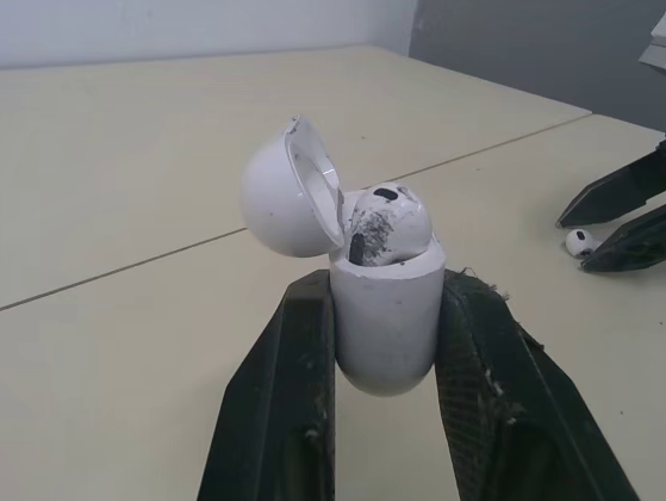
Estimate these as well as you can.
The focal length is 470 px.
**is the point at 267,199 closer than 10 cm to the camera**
Yes

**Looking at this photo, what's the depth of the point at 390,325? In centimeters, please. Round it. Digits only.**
8

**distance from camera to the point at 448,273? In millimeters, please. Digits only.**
85

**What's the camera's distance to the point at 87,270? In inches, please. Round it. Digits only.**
9

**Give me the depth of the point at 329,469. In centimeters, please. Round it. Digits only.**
6

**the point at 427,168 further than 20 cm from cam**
Yes

